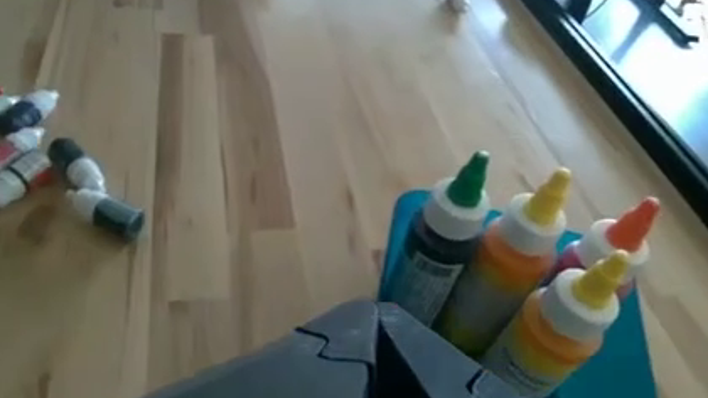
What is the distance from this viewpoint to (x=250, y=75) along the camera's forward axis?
1.518ft

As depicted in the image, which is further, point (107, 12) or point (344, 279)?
point (107, 12)

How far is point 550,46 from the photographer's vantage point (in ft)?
2.005

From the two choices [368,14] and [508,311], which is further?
[368,14]

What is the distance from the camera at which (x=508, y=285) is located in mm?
269

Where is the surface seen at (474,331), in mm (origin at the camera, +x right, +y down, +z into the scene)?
(66, 73, 299)

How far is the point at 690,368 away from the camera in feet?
1.116

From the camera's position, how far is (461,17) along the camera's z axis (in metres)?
0.619

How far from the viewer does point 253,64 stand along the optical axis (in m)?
0.473

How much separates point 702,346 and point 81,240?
0.391m

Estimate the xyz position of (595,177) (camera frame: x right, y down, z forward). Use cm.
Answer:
(19.7, -1.7, 45.8)

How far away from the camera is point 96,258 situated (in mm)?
305

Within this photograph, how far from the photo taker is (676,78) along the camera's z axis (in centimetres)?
264.6

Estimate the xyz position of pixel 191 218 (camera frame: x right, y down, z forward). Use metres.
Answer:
(-0.103, 0.012, 0.340)

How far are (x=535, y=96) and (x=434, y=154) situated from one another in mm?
155

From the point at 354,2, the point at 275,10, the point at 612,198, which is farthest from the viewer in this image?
the point at 354,2

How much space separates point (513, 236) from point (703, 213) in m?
0.275

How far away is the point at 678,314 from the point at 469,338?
166 mm

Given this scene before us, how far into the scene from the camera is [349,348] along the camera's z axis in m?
0.081

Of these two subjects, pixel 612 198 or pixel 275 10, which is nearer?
pixel 612 198

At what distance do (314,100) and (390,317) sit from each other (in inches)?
14.83

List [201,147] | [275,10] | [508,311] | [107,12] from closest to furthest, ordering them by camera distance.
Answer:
[508,311]
[201,147]
[107,12]
[275,10]

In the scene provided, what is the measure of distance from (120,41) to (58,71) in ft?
0.212
